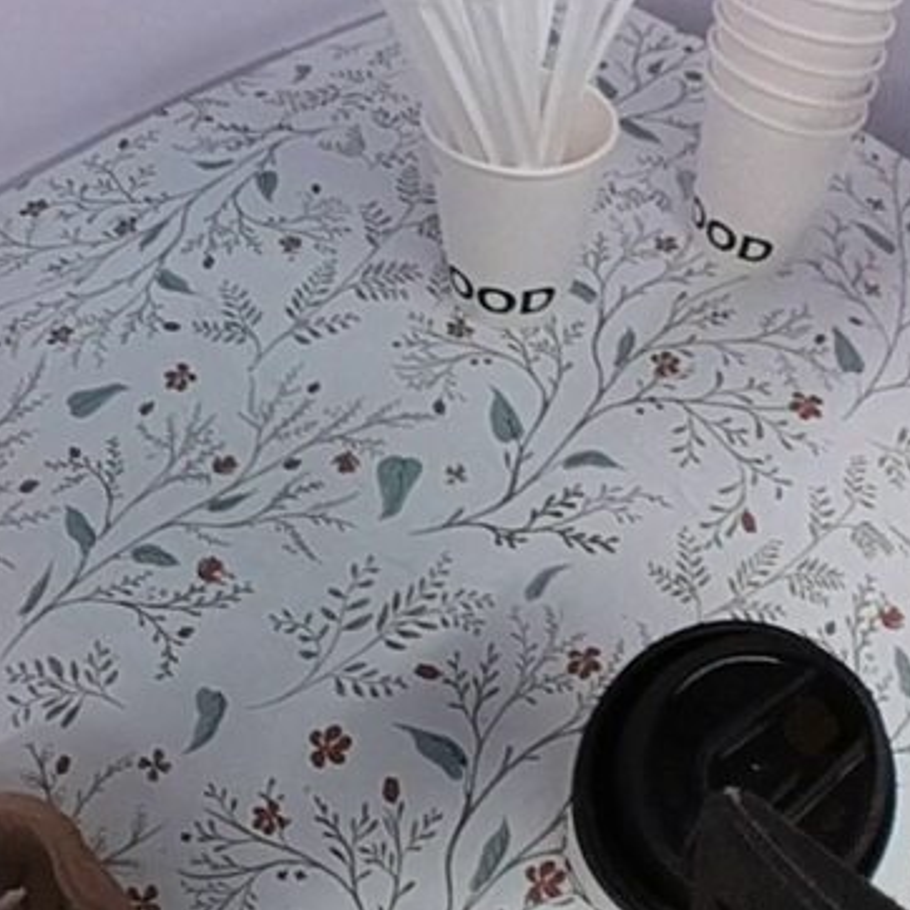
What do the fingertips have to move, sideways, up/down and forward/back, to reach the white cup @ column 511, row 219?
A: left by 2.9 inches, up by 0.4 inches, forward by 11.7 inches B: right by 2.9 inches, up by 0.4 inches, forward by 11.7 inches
B
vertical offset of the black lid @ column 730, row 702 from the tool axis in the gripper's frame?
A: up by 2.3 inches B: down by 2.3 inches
B
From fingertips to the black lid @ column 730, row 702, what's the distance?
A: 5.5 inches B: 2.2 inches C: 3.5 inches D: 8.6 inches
A
